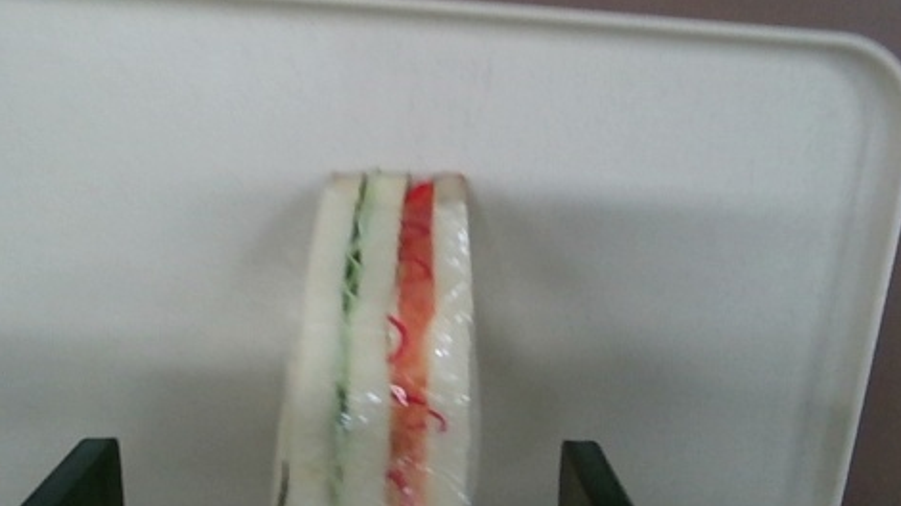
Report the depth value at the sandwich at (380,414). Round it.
7 in
